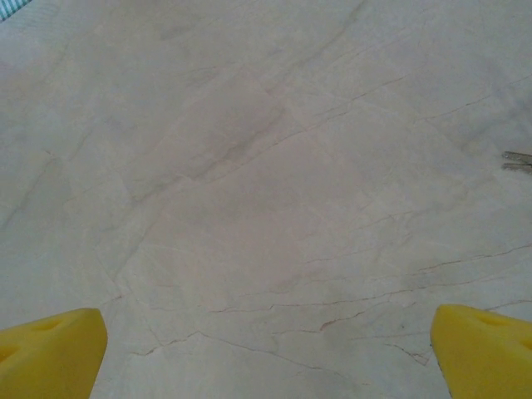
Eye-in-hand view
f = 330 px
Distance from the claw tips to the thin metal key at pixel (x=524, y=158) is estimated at 0.169 metres.
